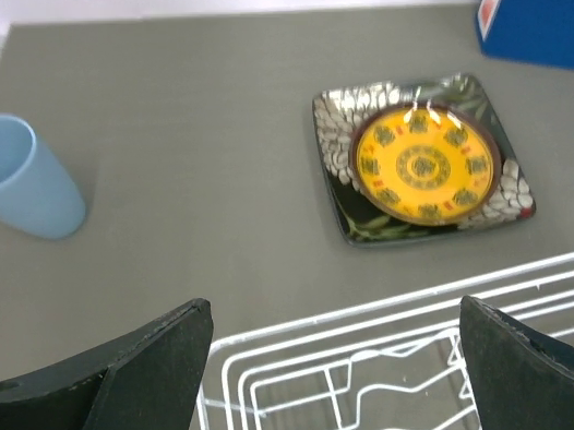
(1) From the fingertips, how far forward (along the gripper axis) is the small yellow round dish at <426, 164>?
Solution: ~272 millimeters
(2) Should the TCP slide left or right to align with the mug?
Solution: left
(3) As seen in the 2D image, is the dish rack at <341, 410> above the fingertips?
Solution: no
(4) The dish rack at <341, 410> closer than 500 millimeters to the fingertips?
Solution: yes
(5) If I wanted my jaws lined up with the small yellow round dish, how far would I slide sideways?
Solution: right by 95 millimeters
